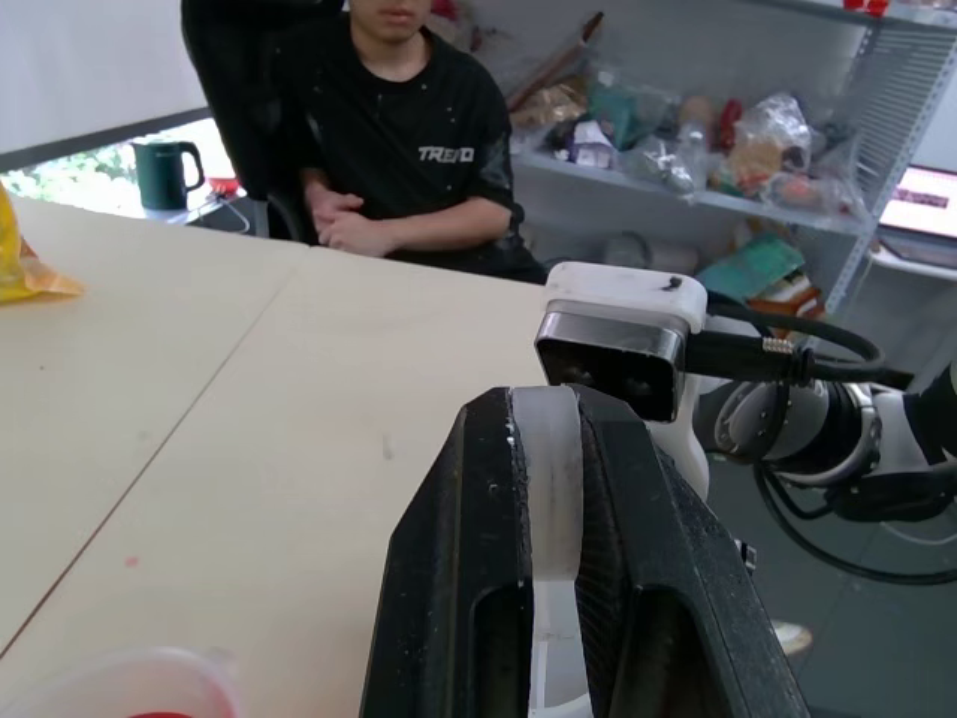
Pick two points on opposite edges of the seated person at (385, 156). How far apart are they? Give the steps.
Actual size: about 40.6 cm
Edges: (290, 179), (511, 126)
Size in pixels = sqrt((511 - 290)^2 + (179 - 126)^2) = 227 px
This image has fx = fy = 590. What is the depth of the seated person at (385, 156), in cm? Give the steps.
Depth = focal length * actual size / size in pixels = 590 * 40.6 / 227 = 105.5 cm
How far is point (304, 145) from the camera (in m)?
1.012
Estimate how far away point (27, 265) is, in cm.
49.8
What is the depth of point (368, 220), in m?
0.974
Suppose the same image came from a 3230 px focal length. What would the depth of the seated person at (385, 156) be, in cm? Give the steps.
Depth = focal length * actual size / size in pixels = 3230 * 40.6 / 227 = 577.7 cm
